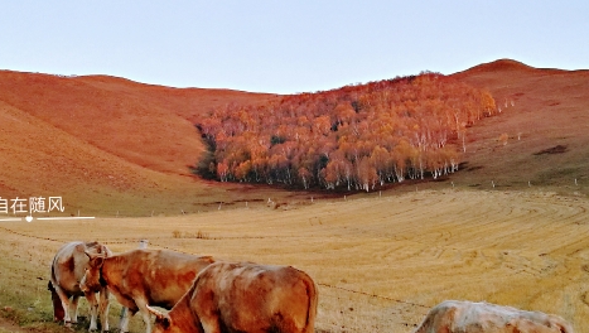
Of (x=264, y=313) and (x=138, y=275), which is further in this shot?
(x=138, y=275)

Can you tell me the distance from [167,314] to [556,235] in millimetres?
52694

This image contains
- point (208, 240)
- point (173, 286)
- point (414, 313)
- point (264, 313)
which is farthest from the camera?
point (208, 240)

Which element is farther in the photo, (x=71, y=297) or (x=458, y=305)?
(x=71, y=297)

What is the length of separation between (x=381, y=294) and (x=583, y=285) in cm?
1240

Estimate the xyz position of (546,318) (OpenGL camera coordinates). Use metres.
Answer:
(4.69, -2.84, -14.90)

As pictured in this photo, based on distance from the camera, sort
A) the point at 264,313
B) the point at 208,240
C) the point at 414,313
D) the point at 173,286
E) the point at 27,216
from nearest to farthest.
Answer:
1. the point at 264,313
2. the point at 173,286
3. the point at 414,313
4. the point at 208,240
5. the point at 27,216

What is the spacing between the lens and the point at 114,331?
64.3 ft

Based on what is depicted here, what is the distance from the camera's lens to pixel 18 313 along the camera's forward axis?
1980cm

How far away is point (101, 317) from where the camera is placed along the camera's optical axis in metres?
20.4

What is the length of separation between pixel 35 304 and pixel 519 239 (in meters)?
46.9

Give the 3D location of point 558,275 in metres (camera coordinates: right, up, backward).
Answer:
(15.07, -6.26, -45.81)

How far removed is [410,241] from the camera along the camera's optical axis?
198 ft

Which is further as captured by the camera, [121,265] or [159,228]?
[159,228]

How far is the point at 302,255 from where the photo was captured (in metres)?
50.3

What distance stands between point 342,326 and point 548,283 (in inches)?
810

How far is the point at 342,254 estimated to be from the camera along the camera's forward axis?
52.5 metres

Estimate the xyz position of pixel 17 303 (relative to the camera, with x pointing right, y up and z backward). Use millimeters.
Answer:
(-8000, -3938, -21724)

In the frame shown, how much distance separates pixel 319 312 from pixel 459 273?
62.6 ft

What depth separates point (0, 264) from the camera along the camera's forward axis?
29.7 meters

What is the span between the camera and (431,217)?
77.8 m

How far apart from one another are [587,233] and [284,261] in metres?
30.4

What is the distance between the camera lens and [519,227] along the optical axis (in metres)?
68.4
